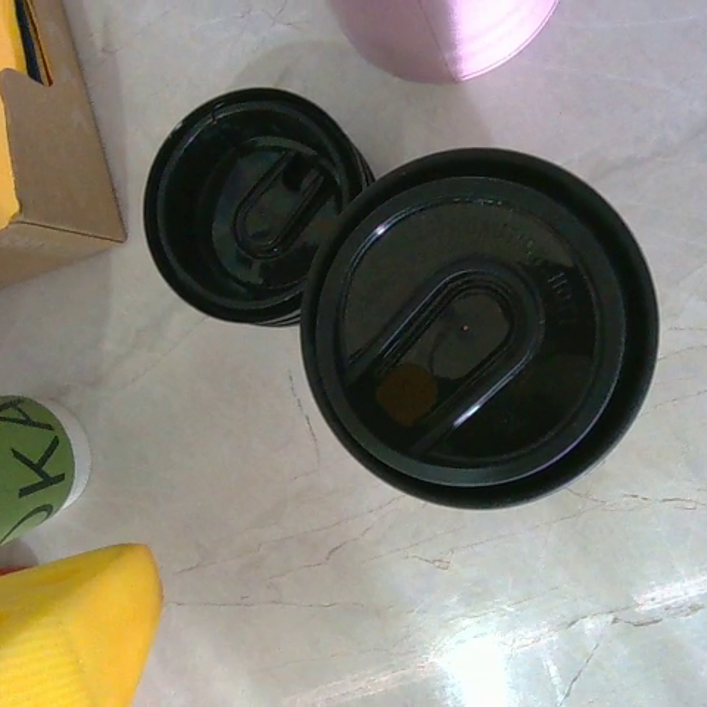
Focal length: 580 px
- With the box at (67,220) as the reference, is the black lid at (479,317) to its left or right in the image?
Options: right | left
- right
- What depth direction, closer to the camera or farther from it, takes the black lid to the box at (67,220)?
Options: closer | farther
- farther
